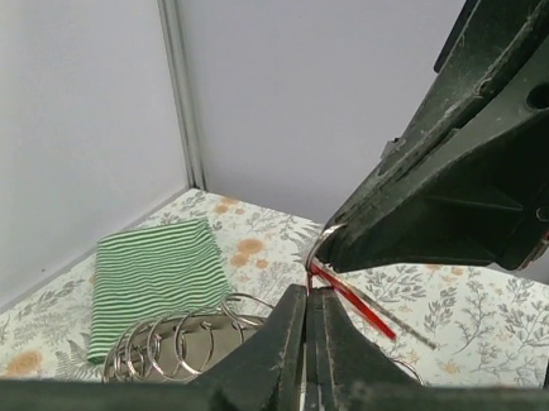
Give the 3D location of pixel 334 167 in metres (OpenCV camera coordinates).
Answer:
(0.107, -0.066, 0.873)

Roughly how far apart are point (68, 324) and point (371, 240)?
0.65 metres

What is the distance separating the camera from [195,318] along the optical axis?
0.67m

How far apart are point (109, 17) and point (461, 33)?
2.483 ft

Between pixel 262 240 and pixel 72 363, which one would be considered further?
pixel 262 240

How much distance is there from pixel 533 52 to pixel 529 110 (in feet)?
0.07

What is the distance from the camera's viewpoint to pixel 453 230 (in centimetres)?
17.3

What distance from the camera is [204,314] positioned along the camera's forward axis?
66.5cm

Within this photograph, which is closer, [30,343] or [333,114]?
[30,343]

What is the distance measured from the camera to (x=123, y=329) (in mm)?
662

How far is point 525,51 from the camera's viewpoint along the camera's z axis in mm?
150

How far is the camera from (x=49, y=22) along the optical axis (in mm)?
729

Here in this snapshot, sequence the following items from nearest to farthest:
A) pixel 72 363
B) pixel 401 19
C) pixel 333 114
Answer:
pixel 72 363 → pixel 401 19 → pixel 333 114

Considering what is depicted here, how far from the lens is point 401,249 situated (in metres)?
0.16

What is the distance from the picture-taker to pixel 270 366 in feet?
0.28

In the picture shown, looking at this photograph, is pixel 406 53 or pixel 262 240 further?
pixel 262 240

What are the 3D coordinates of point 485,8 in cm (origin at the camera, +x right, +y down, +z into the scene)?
(6.9, -6.4, 15.8)

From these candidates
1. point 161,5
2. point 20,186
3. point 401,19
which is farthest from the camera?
point 161,5

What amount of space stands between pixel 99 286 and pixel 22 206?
6.36 inches

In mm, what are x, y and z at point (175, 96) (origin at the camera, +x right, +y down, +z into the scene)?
(-187, -205, 968)

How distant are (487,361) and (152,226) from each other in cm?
58.1

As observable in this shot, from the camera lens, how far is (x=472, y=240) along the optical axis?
178 millimetres

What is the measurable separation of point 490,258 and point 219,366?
0.13m
